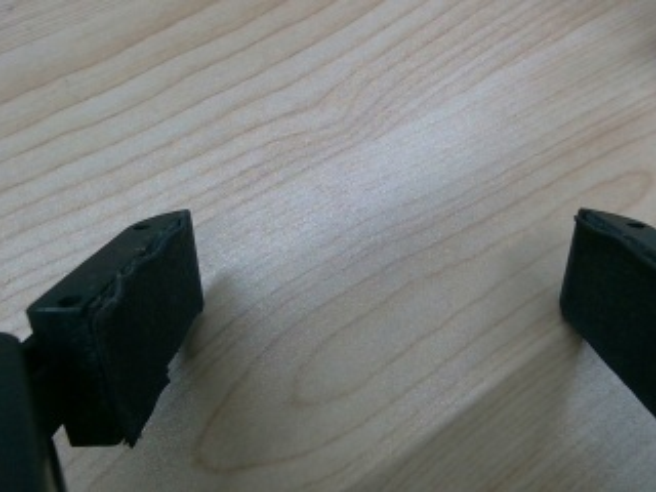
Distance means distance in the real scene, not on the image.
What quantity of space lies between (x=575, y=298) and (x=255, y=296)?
68 mm

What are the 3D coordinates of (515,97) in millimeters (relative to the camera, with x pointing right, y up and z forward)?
(53, 42, 121)

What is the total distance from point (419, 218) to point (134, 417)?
0.238 ft

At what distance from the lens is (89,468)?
0.284 feet

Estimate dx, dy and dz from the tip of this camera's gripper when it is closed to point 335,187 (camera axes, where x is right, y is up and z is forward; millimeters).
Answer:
(-9, 10, 5)

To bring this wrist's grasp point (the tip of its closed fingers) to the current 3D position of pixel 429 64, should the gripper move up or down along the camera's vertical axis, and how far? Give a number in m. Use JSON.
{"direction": "up", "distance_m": 0.048}

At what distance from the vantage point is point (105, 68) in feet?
0.429

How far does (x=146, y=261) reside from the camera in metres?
0.072

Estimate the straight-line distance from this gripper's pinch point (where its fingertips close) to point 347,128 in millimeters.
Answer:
30

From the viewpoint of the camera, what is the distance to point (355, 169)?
114 millimetres

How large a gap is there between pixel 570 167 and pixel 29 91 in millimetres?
149

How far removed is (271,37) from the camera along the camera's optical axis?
0.134 metres

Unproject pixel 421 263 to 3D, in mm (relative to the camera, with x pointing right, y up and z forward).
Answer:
(22, -4, 103)

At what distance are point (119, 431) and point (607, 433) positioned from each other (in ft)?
0.294

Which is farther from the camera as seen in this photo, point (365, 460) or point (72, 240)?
point (72, 240)

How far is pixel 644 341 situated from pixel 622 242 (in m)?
0.016

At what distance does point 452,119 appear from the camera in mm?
119

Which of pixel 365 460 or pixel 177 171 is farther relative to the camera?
pixel 177 171

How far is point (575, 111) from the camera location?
0.390 feet

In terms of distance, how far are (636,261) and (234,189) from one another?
3.42 inches

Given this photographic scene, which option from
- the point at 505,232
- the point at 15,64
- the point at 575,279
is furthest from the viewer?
the point at 15,64

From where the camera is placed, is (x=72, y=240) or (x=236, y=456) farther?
(x=72, y=240)

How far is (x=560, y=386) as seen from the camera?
0.091 m

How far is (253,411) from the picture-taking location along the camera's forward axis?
91 mm

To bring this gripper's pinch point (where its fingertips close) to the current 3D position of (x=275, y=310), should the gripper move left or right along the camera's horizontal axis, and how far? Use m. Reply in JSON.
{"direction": "left", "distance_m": 0.022}

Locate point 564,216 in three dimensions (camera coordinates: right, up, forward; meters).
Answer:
(0.059, 0.007, 0.106)

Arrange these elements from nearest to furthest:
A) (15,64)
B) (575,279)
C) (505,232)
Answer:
(575,279)
(505,232)
(15,64)
